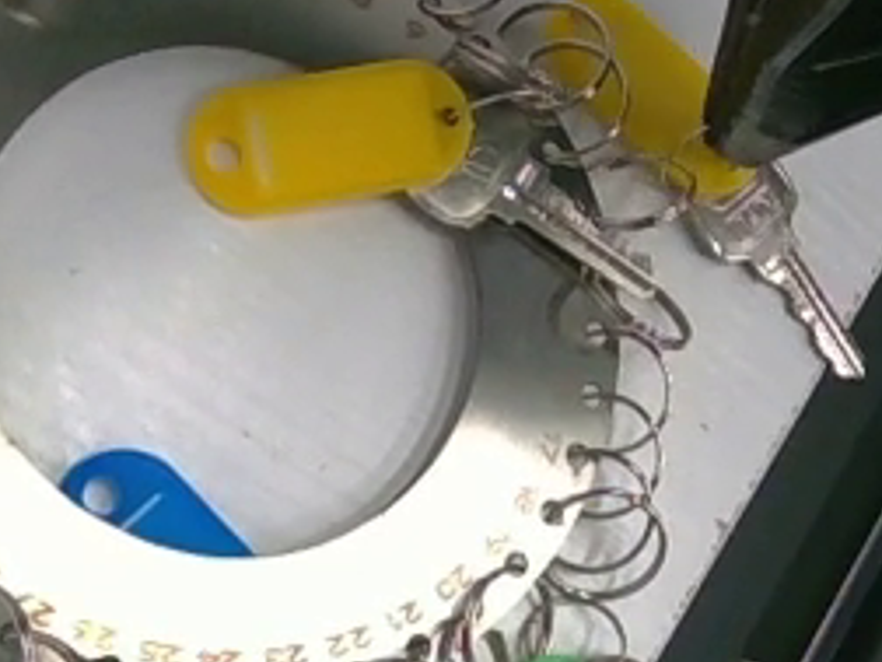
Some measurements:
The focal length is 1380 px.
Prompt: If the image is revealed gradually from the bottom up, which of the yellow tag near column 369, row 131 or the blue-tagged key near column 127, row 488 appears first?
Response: the blue-tagged key

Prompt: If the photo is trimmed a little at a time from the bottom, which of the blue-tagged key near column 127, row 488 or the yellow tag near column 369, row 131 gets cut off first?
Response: the blue-tagged key

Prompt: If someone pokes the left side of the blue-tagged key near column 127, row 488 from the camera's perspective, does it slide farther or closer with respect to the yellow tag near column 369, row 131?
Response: closer

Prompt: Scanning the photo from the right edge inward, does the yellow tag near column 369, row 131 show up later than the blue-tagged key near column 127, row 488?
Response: no

